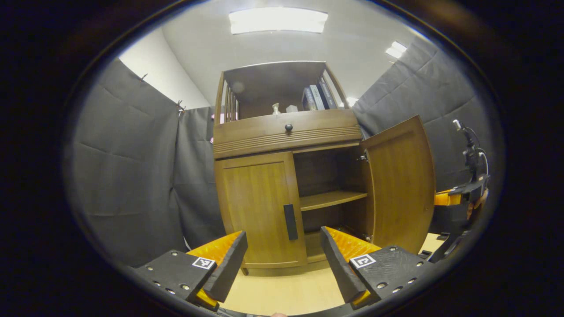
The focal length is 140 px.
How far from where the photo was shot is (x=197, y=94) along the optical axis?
2.13m

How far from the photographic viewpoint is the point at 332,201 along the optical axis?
1.619 ft

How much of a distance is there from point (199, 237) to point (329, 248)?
1.21m

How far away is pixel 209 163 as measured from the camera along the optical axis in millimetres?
1057

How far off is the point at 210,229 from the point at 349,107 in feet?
4.31

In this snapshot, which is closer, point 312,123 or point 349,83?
point 312,123

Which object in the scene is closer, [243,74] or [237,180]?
[237,180]

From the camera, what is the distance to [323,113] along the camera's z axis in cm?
53.8

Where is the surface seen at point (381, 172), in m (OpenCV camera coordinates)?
(0.360, 0.051, 0.415)

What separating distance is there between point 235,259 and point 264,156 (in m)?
0.40

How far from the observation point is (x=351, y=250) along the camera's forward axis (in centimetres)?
8.5

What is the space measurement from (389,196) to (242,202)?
0.52 m

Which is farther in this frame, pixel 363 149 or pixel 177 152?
pixel 177 152

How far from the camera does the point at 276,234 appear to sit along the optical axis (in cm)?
42.3

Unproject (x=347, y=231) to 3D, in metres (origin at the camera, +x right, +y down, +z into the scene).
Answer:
(0.379, 0.464, 0.644)

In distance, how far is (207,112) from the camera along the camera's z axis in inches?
47.62

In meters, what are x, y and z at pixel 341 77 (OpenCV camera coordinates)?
(1.196, -1.861, 2.162)

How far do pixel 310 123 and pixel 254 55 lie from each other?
2219 mm

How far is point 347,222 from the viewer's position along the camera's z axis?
69.2 centimetres

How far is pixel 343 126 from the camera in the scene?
1.713 ft

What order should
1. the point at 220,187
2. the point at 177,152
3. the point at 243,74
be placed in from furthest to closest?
the point at 177,152, the point at 243,74, the point at 220,187

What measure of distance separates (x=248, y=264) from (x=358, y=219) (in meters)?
0.56

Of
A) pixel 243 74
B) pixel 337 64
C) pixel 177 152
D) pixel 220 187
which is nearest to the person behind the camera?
pixel 220 187
